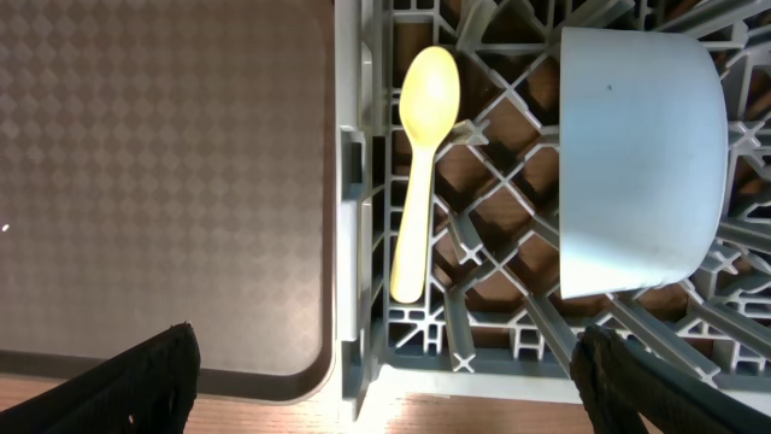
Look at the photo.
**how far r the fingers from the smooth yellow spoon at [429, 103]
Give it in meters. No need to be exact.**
0.15 m

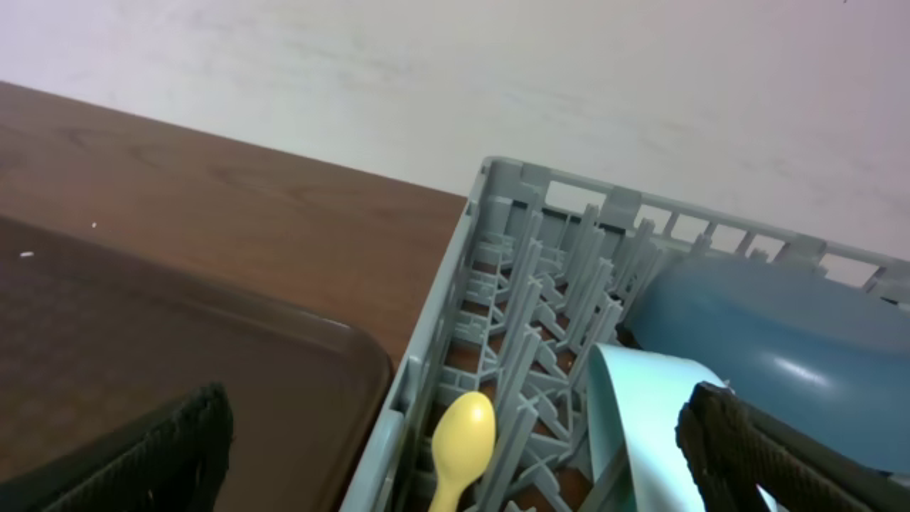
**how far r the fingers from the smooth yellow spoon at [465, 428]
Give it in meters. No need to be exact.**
0.16 m

